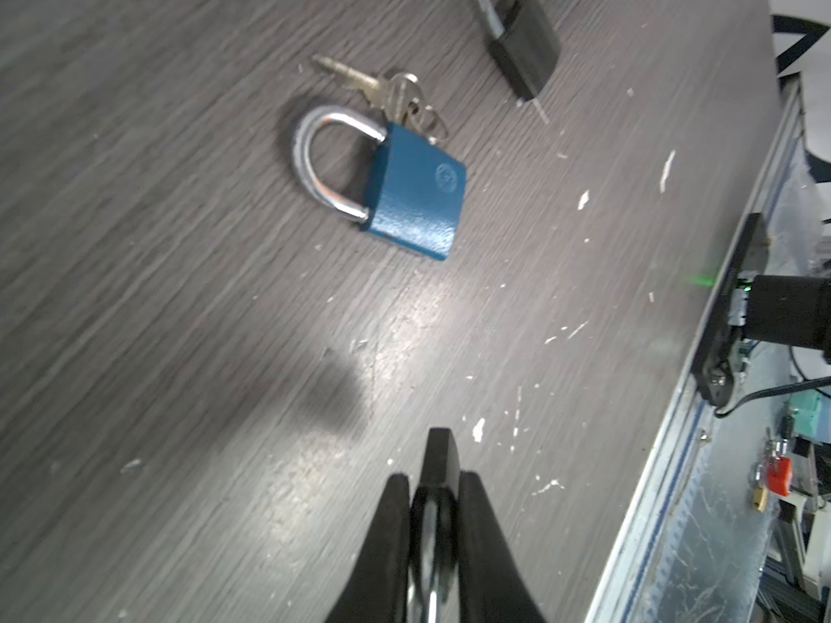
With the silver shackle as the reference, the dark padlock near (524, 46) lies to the right in the picture.
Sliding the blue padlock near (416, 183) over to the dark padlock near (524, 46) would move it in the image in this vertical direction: up.
